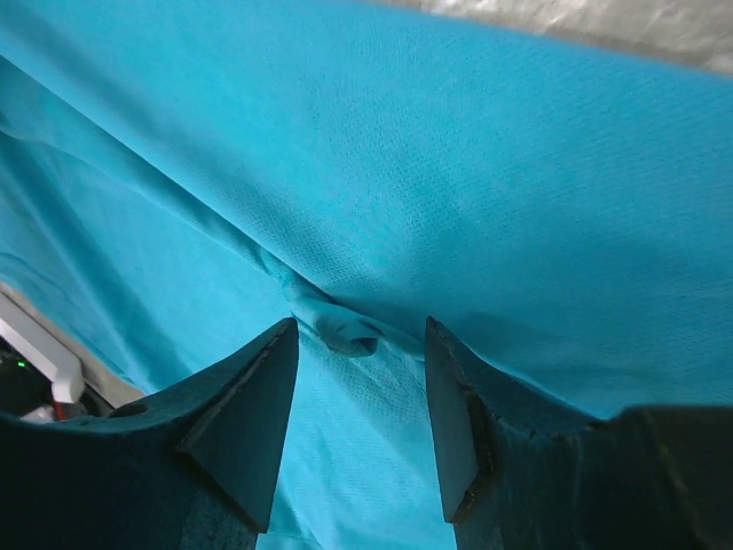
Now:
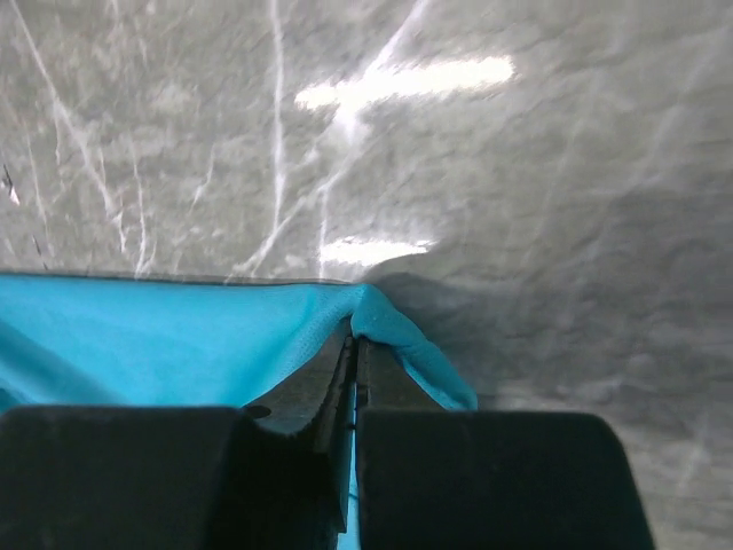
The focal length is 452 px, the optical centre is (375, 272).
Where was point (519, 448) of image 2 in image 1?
on the gripper
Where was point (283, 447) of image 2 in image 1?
on the gripper
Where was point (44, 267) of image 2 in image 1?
out of view
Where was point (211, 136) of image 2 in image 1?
out of view
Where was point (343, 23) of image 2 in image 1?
out of view
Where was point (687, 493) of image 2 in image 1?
out of view
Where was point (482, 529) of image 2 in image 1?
on the gripper
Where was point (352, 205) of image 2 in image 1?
out of view
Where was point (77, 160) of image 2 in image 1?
out of view
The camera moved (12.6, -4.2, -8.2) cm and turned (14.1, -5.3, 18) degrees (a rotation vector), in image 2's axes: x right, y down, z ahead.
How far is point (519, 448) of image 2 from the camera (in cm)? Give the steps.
In image 1: it moves with the camera, so can't triangulate
Estimated depth: about 3.2 cm
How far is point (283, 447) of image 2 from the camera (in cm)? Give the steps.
In image 1: it moves with the camera, so can't triangulate
Estimated depth: about 4.5 cm
